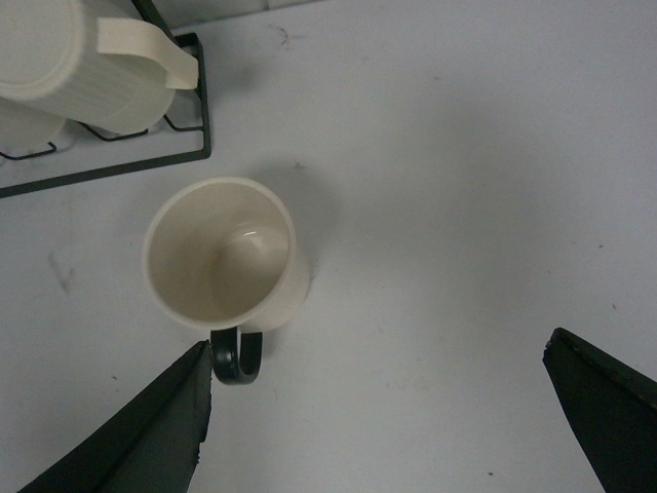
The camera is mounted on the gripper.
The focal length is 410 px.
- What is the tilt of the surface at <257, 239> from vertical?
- 88°
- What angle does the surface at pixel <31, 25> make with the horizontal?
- 30°
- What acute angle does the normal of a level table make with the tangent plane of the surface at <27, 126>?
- 17°
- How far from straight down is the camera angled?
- 17°
